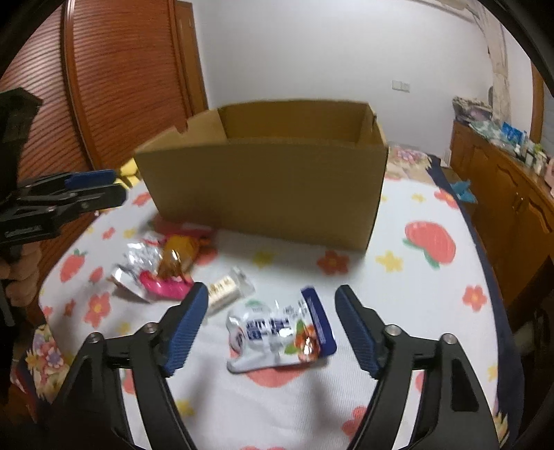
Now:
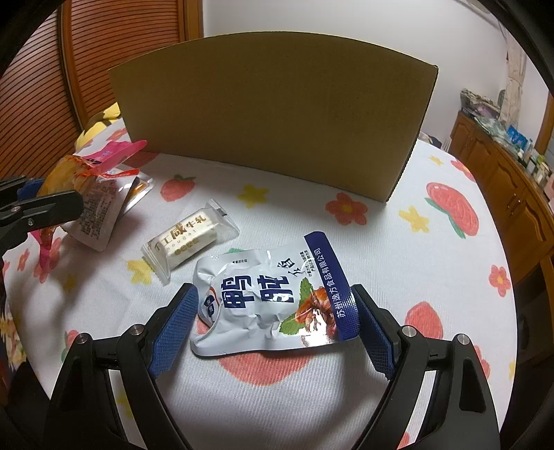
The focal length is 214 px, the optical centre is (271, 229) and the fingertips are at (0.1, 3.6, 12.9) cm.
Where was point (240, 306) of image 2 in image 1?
[259, 338]
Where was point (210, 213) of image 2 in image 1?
[233, 276]
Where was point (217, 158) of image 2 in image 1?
[231, 227]
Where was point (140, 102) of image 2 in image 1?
[165, 185]
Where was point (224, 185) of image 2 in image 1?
[240, 252]
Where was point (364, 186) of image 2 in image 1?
[345, 242]
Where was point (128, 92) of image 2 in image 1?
[154, 176]
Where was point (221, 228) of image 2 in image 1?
[242, 287]
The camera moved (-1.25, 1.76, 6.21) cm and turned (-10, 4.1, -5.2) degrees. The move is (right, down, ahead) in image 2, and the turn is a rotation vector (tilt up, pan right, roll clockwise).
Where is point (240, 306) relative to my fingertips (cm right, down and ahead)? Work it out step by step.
In image 1: (259, 338)
Lens distortion: too large to triangulate
Depth ~ 9.6 cm
Right of the camera ~ -1.5 cm
Down from the camera ~ 3.7 cm
Offset = (right, down, depth) - fingertips = (-1.5, 3.7, 9.6) - (0.1, 3.6, 12.9) = (-1.6, 0.1, -3.3) cm
Between the fingers? maybe
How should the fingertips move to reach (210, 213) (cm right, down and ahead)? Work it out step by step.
In image 1: (233, 276)
Lens distortion: too large to triangulate
Depth ~ 13.9 cm
Right of the camera = (x - centre x) * depth / focal length = (210 - 271) * 13.9 / 214 = -4.0 cm
Down from the camera = (y - centre y) * depth / focal length = (213 - 229) * 13.9 / 214 = -1.0 cm
Offset = (right, down, depth) - fingertips = (-4.0, -1.0, 13.9) - (0.1, 3.6, 12.9) = (-4.1, -4.6, 1.0) cm
Between the fingers? no
